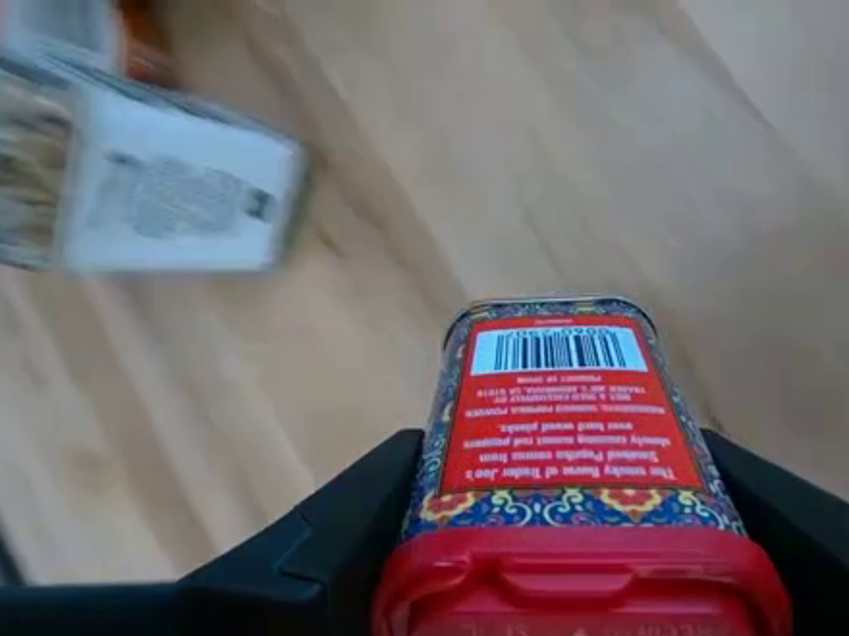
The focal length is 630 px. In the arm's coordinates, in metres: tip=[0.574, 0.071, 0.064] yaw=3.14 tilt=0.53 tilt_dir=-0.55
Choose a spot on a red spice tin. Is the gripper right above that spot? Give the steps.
Red spice tin: pixel (566, 407)
Where the gripper would land: (649, 398)
Offset right in the image ≈ 0.011 m (as if seen from straight overhead; perspective puts the point's pixel left of the landing spot)
Offset up in the image ≈ 0.013 m
Image right, in the arm's axes = (cos(yaw), sin(yaw)) = (cos(3.14), sin(3.14)) = (-1.000, 0.002)
Image up, in the arm's axes = (-sin(yaw), cos(yaw)) = (-0.002, -1.000)
Move = offset right × image right + offset up × image up = 0.011 × (-1.000, 0.002) + 0.013 × (-0.002, -1.000) = (-0.011, -0.013) m
New position = tip + move = (0.574, 0.071) + (-0.011, -0.013) = (0.563, 0.058) m
Length of the move = √((-0.011)² + (-0.013)²) = 0.017 m
Lined up (within 0.02 m)? 0.017 < 0.02, so yes
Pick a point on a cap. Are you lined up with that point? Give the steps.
Cap: pixel (581, 598)
Where the gripper would land: (649, 398)
Offset right in the image ≈ 0.021 m (as if seen from straight overhead; perspective puts the point's pixel left of the landing spot)
Offset up in the image ≈ 0.000 m
Image right, in the arm's axes = (cos(yaw), sin(yaw)) = (cos(3.14), sin(3.14)) = (-1.000, 0.002)
Image up, in the arm's axes = (-sin(yaw), cos(yaw)) = (-0.002, -1.000)
Move = offset right × image right + offset up × image up = 0.021 × (-1.000, 0.002) + 0.000 × (-0.002, -1.000) = (-0.021, 0.000) m
New position = tip + move = (0.574, 0.071) + (-0.021, 0.000) = (0.553, 0.071) m
Length of the move = √((-0.021)² + 0.000²) = 0.021 m
Lined up (within 0.02 m)? 0.021 ≥ 0.02, so no
